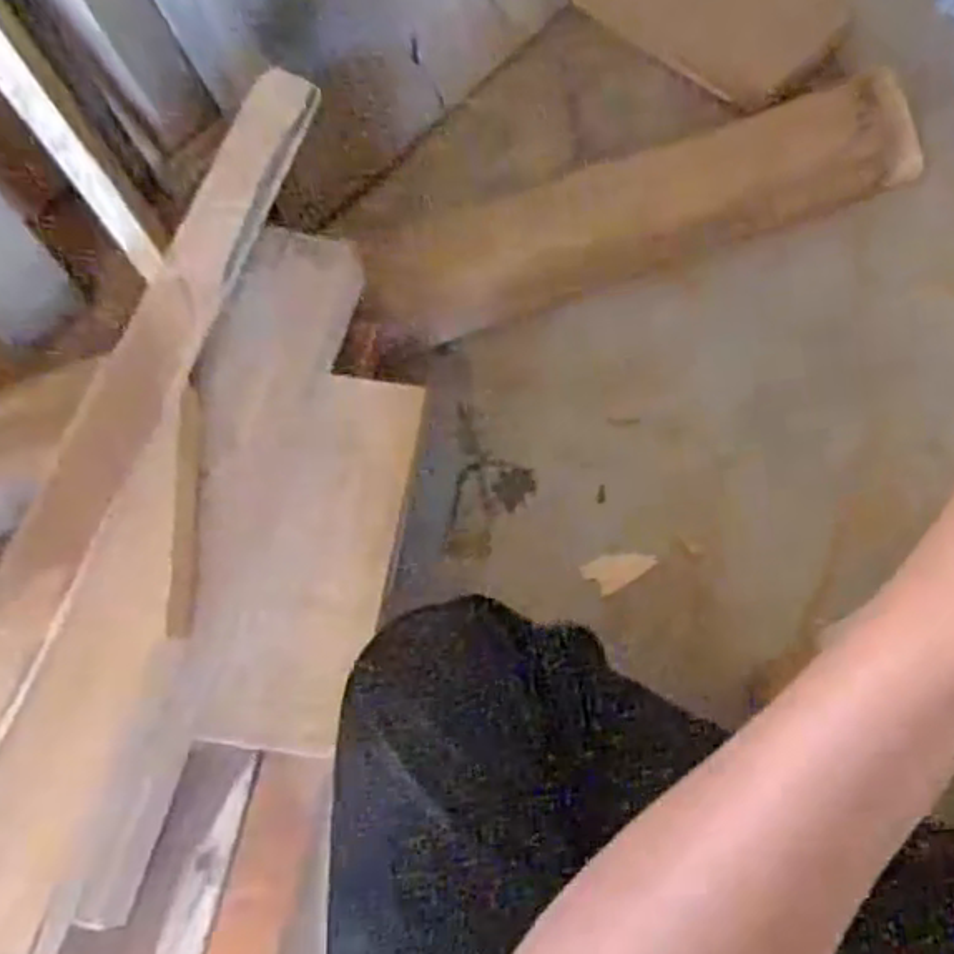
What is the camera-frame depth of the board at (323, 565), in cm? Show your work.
Opposite edges: (340, 375), (258, 748)
Actual size across the line of sight: about 25.7 cm
Size in the image = sqrt((340 - 258)^2 + (748 - 375)^2) = 382 px
Focal length: about 1020 px
Distance from the camera = focal length * actual size / size in the image = 1020 * 25.7 / 382 = 68.6 cm
